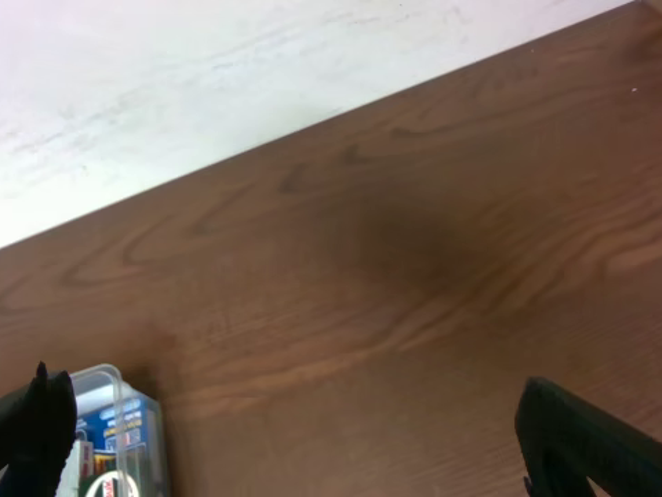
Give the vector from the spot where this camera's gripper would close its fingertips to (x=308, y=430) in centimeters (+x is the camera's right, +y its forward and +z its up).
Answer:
(-1.5, 34.7, -14.5)

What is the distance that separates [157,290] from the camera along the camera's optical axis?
1.816 ft

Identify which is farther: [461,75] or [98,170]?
[461,75]

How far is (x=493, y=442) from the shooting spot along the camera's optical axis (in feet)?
1.348

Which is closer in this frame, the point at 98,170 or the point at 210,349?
the point at 210,349

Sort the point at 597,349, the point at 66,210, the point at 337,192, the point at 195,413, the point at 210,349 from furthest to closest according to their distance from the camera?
the point at 66,210 > the point at 337,192 > the point at 210,349 > the point at 195,413 > the point at 597,349

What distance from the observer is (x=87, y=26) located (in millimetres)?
442

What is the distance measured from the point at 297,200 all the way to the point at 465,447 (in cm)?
34.0

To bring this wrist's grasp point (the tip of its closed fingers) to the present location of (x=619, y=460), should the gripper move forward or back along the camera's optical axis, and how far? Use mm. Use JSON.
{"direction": "back", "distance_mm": 24}

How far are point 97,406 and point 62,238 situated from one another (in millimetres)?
296

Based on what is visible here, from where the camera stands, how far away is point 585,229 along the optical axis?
1.627ft

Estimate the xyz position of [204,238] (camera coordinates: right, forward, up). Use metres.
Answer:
(-0.168, 0.582, 0.014)

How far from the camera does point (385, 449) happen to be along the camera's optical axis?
42.2 centimetres

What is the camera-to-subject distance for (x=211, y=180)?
631mm

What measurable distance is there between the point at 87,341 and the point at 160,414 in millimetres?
150

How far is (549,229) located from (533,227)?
16mm

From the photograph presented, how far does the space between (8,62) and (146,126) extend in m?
0.160

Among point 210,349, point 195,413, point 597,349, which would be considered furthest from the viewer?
point 210,349

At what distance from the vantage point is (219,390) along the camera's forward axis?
47.7 centimetres

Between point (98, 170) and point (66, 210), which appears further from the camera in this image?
point (66, 210)

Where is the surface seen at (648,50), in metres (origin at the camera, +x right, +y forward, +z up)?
(0.405, 0.602, 0.254)

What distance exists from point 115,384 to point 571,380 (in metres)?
0.422

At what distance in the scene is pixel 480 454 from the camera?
408mm

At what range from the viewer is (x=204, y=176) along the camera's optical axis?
25.05 inches

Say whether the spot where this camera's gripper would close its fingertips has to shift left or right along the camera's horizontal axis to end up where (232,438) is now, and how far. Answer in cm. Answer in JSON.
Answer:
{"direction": "left", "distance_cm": 9.3}

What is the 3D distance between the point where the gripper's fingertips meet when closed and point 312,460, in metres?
0.374

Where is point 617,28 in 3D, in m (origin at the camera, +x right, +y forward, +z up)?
(0.385, 0.632, 0.298)
